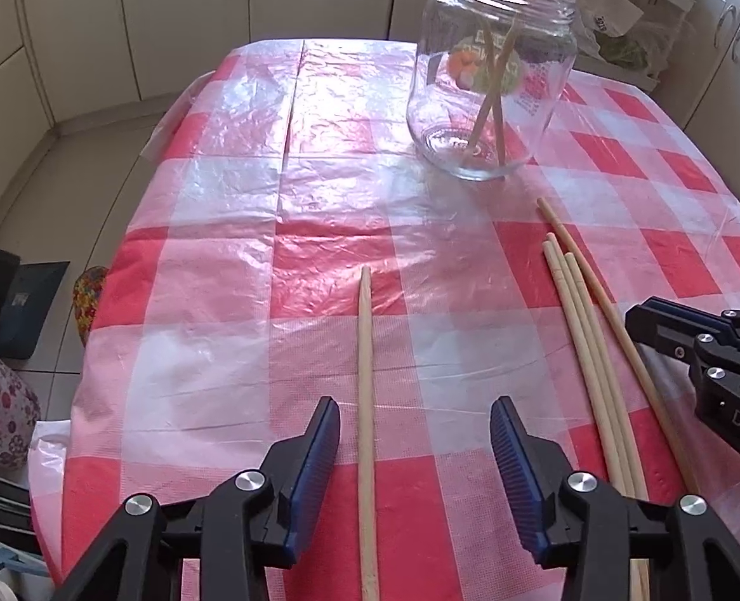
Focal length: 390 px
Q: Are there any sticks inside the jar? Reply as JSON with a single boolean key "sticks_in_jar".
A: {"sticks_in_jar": true}
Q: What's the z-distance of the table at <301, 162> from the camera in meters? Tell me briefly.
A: Somewhere near 0.212 m.
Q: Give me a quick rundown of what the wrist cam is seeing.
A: A table with a red and white checked cover has several thin wooden sticks lying on it, one of them between the open gripper jaws. A clear jar with a couple more sticks inside stands toward the back. Part of another black mechanical piece shows at the right edge, and there's a tiled floor off to the left.
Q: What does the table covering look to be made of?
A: thin shiny plastic
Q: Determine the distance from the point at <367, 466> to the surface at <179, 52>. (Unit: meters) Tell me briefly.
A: Just about 1.164 m.
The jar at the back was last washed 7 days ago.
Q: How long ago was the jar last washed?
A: 7 days ago
